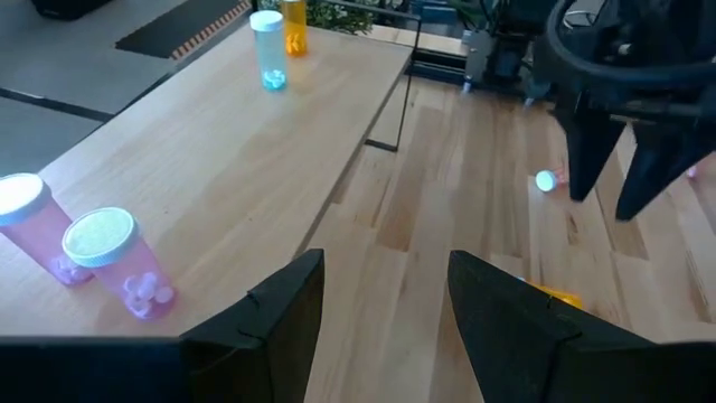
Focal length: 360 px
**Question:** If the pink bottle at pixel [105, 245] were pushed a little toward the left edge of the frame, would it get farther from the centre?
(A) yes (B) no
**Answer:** (A) yes

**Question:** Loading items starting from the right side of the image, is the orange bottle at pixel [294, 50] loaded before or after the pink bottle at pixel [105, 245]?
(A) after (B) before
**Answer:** (B) before

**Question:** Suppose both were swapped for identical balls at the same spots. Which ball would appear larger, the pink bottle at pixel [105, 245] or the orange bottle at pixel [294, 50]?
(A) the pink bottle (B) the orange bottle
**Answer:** (A) the pink bottle

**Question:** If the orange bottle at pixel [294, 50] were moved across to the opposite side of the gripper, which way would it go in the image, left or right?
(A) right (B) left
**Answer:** (A) right

